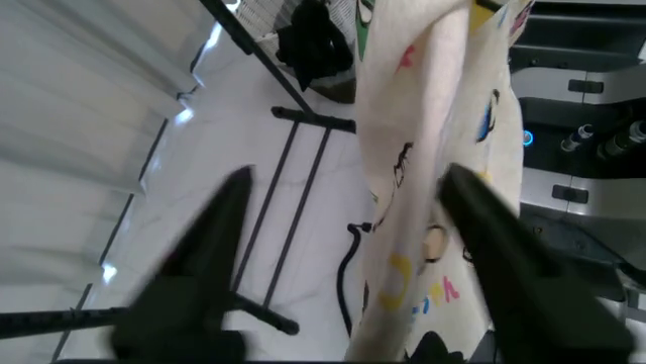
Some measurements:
Seen from the camera, which is farther off, the spot at x=94, y=193 or the spot at x=336, y=321?

Of the spot at x=94, y=193 and the spot at x=336, y=321, the one sitting further away is the spot at x=94, y=193.

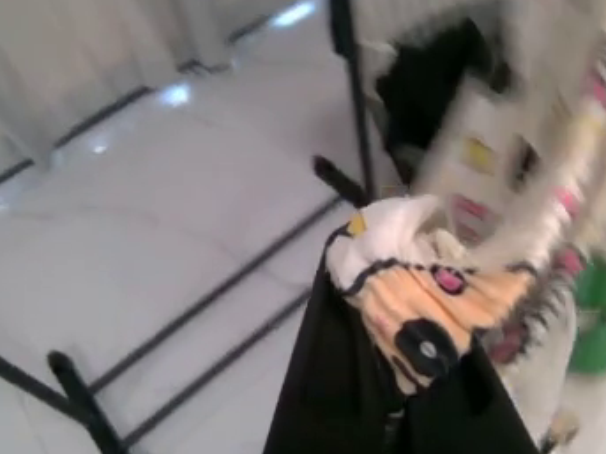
Seen from the camera, which is farther off, the spot at x=209, y=158 or the spot at x=249, y=400?

Of the spot at x=209, y=158 and the spot at x=249, y=400, the one sitting further away is the spot at x=209, y=158.

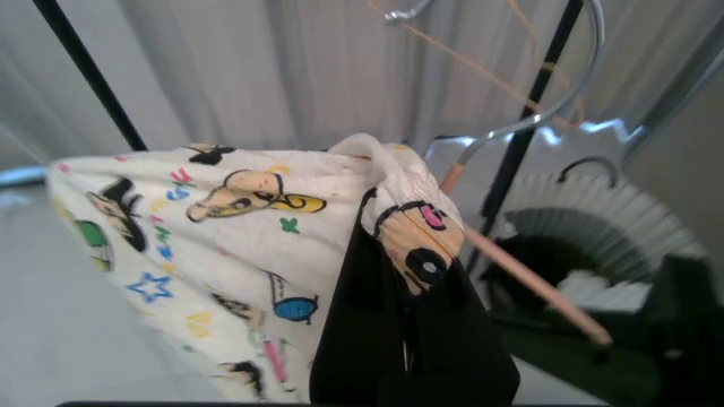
Seen from the camera, which is farther off, the spot at x=580, y=59 or the spot at x=89, y=337?

Of the spot at x=580, y=59 and the spot at x=89, y=337, the one sitting further away is the spot at x=580, y=59.

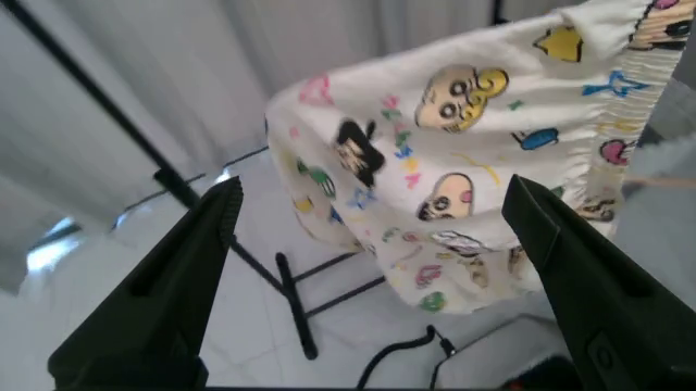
Seen from the camera, which is farther off, the spot at x=639, y=227 or the spot at x=255, y=111?

Of the spot at x=639, y=227 and the spot at x=255, y=111, the one sitting further away is the spot at x=255, y=111.

